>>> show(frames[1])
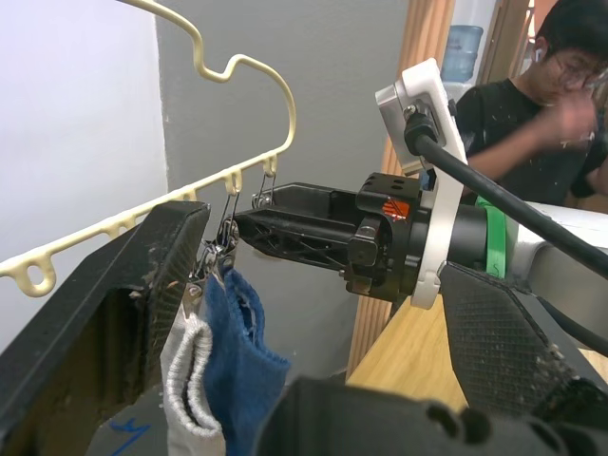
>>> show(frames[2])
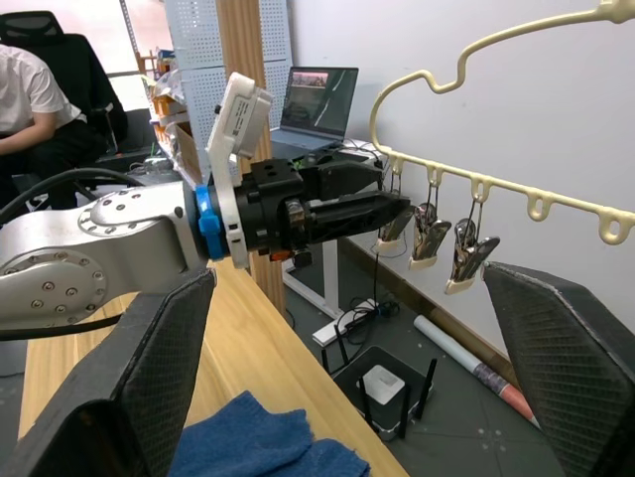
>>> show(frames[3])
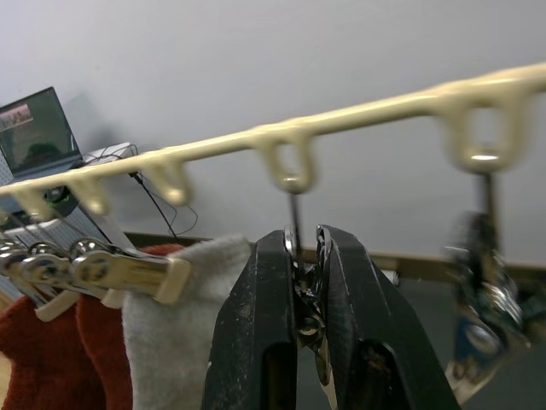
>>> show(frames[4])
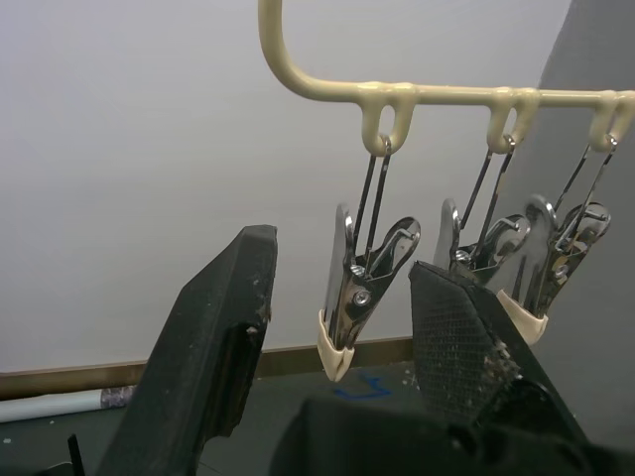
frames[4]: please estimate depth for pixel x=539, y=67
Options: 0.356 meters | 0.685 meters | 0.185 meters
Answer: 0.685 meters
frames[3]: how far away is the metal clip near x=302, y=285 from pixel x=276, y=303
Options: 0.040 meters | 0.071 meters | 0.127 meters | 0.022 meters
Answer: 0.022 meters
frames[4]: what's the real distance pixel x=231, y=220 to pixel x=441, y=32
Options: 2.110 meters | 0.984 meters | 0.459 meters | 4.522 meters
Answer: 0.459 meters
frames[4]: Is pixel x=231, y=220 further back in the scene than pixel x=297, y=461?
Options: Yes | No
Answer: Yes
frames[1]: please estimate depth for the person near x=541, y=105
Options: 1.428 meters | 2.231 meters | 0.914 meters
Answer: 0.914 meters
